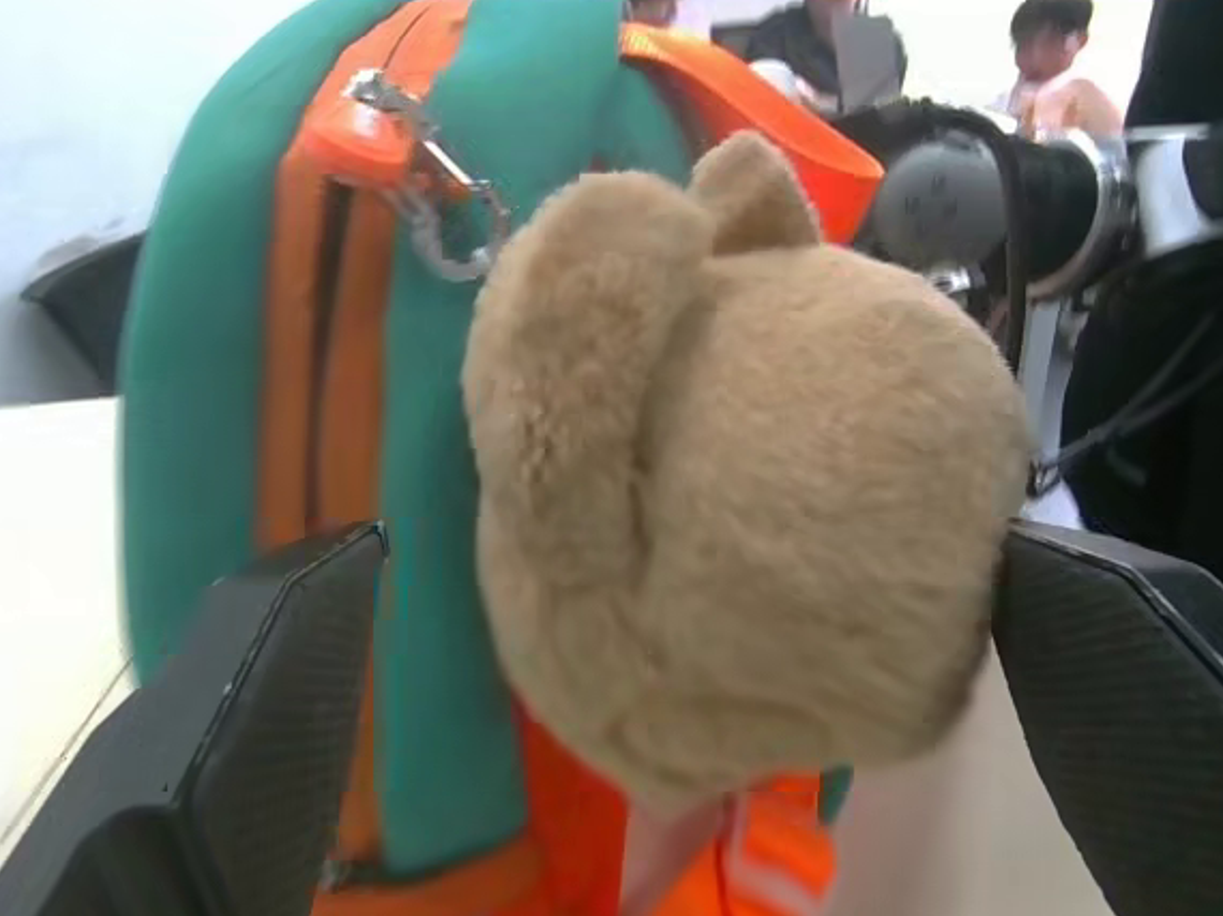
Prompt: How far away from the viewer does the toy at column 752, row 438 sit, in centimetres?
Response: 8.8 centimetres

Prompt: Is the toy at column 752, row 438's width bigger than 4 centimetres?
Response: Yes

